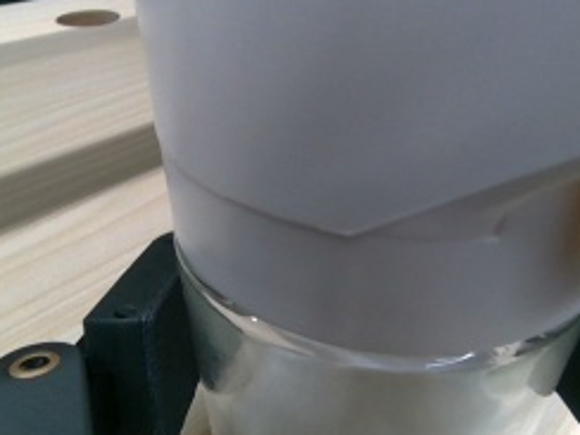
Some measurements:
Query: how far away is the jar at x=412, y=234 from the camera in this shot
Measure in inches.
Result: Its depth is about 2.2 inches.
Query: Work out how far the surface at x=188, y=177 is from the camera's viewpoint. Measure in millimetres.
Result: Roughly 67 millimetres from the viewpoint.
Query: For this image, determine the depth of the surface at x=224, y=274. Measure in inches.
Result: The depth is 2.8 inches.
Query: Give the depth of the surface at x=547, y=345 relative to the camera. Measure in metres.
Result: Its depth is about 0.070 metres.
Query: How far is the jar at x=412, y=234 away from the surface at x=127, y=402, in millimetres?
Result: Roughly 50 millimetres in a straight line.
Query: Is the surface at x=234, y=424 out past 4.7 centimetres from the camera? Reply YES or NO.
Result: YES
